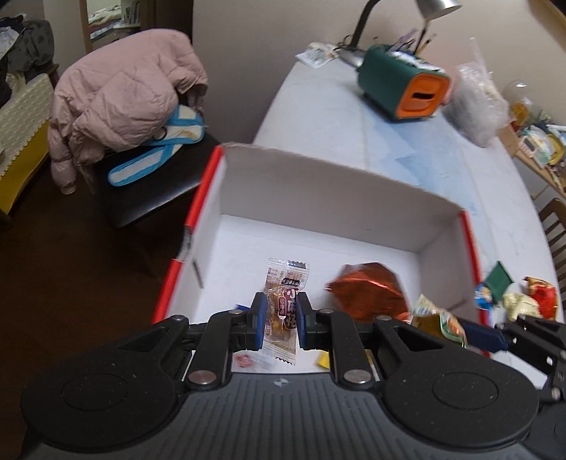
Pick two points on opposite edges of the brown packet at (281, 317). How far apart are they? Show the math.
True size ~ 5.9 cm
Edge pixels: (275, 356), (290, 260)
Size in the image = sqrt((290 - 275)**2 + (356 - 260)**2) = 97 px
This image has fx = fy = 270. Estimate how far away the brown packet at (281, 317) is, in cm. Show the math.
Distance = focal length * true size / size in the image = 270 * 5.9 / 97 = 16.4 cm
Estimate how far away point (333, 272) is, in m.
0.30
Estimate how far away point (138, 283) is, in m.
0.93
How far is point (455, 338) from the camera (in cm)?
14.4
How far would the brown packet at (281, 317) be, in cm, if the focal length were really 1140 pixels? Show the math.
Distance = focal length * true size / size in the image = 1140 * 5.9 / 97 = 69.3 cm
